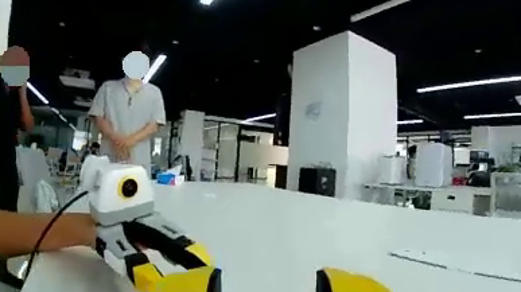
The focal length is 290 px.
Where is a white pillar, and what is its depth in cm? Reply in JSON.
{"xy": [341, 116], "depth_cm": 312.8}
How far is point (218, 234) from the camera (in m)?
0.599
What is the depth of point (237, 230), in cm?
64.9
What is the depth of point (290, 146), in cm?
381.1
